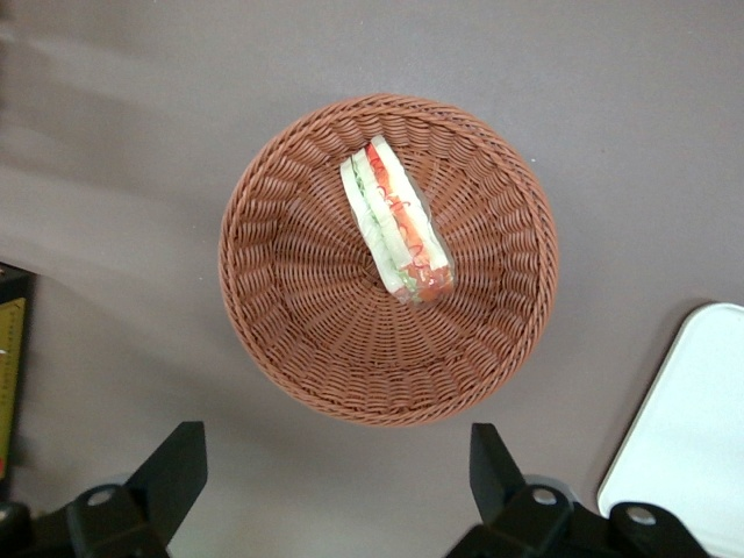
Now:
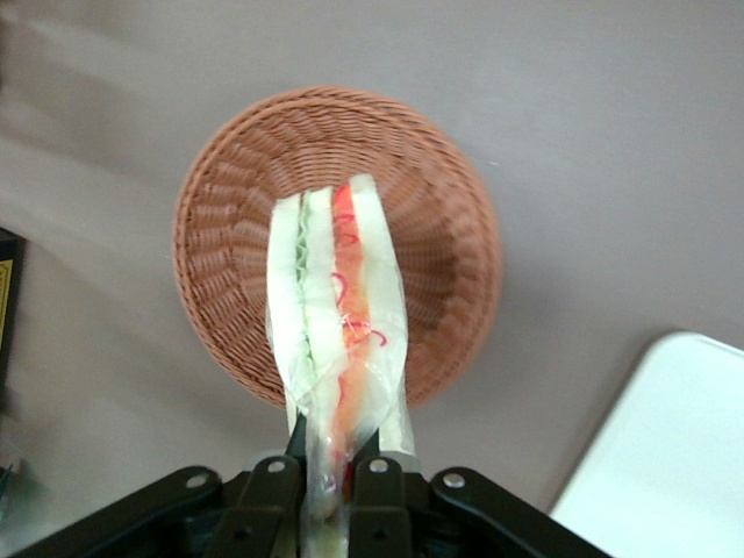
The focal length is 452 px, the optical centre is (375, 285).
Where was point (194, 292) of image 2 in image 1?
[244, 311]
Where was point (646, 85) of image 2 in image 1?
[670, 78]
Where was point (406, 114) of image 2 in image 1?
[462, 118]
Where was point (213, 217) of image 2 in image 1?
[256, 234]
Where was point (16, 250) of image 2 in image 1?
[28, 287]
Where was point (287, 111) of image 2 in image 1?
[339, 121]
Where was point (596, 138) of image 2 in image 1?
[627, 130]
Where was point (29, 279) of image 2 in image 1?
[41, 316]
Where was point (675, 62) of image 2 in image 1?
[695, 55]
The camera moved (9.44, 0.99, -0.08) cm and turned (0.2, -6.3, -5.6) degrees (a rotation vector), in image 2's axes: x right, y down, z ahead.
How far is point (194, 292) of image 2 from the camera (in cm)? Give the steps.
In image 1: (244, 311)
Lens distortion: small
With the camera's turn undone = (244, 311) rotated by (-0.2, 6.3, 5.6) degrees = (294, 302)
Parallax in x = 294 - 194 = 100 px
Pixels from centre = 294 - 375 = -81 px
Depth = (focal length · move right - pixels from centre · move ahead) / parallax = (452 · 9.44 - (-81) · (-0.08)) / 100 = (4266.88 - 6.48) / 100 = 4260.4 / 100 = 42.6 cm
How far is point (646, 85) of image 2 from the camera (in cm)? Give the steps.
In image 1: (670, 78)
Lens distortion: small
With the camera's turn undone = (670, 78) rotated by (-0.2, 6.3, 5.6) degrees = (767, 97)
Parallax in x = 767 - 646 = 121 px
Pixels from centre = 767 - 375 = 392 px
Depth = (focal length · move right - pixels from centre · move ahead) / parallax = (452 · 9.44 - 392 · (-0.08)) / 121 = (4266.88 - (-31.36)) / 121 = 4298.24 / 121 = 35.5 cm
